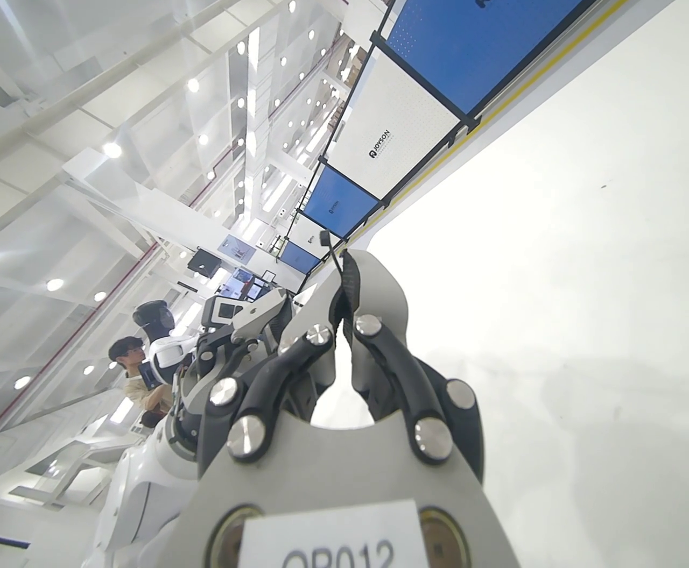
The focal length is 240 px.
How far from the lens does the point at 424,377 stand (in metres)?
0.071

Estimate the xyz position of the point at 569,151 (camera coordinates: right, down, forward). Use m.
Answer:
(0.227, -0.125, 0.257)

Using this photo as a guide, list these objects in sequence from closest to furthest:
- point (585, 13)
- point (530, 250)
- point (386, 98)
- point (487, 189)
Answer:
1. point (530, 250)
2. point (487, 189)
3. point (585, 13)
4. point (386, 98)

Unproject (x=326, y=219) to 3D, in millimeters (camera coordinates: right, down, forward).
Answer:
(-512, -777, 3878)

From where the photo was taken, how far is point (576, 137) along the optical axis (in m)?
0.259

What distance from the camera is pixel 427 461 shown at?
0.055m

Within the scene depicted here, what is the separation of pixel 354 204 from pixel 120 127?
8.749 feet

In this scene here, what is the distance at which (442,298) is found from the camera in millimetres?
318

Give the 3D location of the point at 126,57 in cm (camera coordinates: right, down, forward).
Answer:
(-265.7, -242.9, 273.6)

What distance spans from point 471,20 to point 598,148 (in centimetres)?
171.6

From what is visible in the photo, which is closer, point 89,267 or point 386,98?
point 386,98

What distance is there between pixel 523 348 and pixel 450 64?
1955 millimetres

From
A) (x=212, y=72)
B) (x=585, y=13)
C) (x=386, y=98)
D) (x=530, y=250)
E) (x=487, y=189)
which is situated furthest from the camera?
(x=212, y=72)

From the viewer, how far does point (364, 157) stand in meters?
2.494

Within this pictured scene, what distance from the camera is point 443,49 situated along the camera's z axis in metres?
1.475

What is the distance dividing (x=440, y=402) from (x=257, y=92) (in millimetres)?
5354

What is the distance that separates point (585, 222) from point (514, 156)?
0.585 ft

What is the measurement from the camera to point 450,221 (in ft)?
1.301

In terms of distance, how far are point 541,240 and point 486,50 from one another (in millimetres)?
1807

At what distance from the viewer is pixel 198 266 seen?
3.347 meters

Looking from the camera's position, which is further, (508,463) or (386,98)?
(386,98)

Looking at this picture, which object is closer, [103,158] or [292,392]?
[292,392]

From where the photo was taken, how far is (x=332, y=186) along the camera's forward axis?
10.231ft
